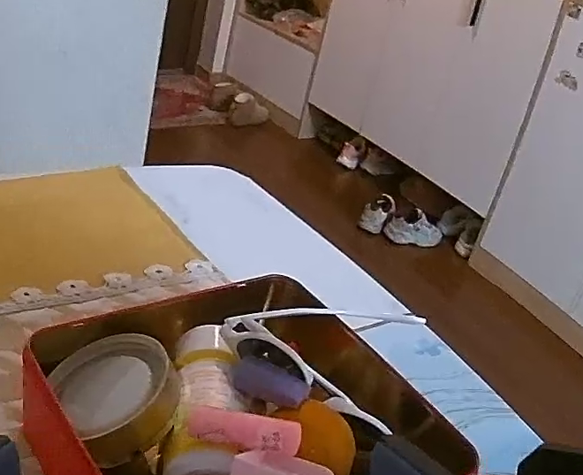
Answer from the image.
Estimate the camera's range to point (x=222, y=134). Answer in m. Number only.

2.749

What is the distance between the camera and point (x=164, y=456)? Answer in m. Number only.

0.308

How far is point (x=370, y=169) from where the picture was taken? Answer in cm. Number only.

266.5

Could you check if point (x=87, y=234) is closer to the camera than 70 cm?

yes

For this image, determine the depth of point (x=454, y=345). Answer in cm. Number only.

184.8

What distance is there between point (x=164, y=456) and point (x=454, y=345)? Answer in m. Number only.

1.642

